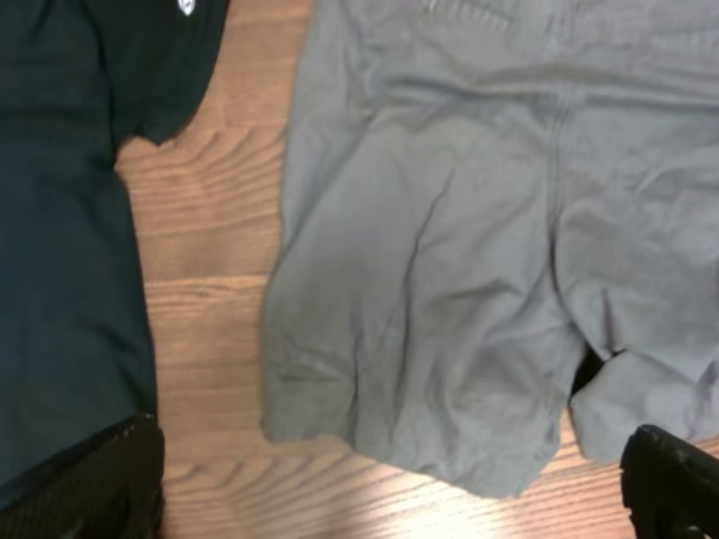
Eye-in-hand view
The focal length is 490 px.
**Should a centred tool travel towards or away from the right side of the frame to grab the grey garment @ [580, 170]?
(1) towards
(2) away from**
(1) towards

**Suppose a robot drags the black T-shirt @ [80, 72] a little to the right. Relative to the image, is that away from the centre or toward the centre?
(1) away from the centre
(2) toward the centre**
(2) toward the centre

